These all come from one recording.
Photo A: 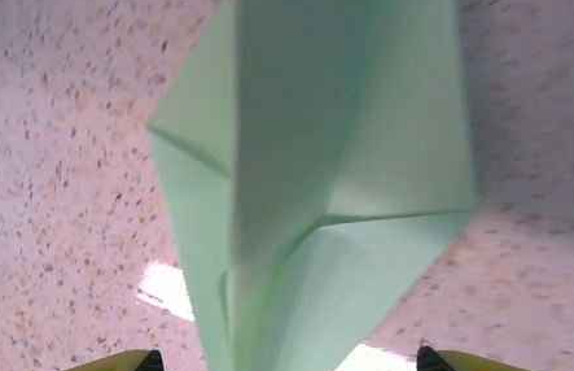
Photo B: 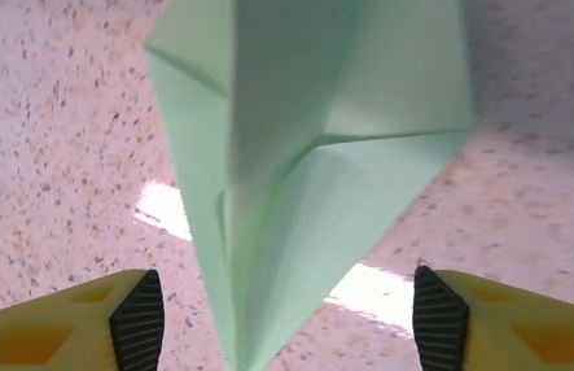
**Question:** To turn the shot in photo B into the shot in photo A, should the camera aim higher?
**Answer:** yes

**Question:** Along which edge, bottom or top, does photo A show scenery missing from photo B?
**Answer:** top

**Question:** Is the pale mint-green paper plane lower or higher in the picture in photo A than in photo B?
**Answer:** lower

